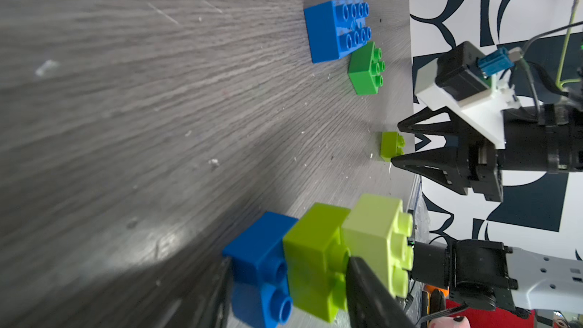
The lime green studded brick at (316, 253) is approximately 2.1 centimetres in width.
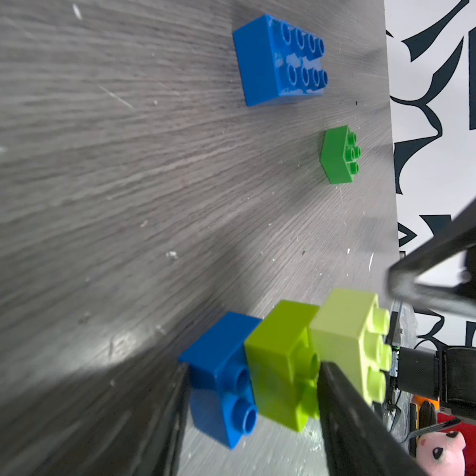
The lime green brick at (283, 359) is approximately 2.3 centimetres in width.
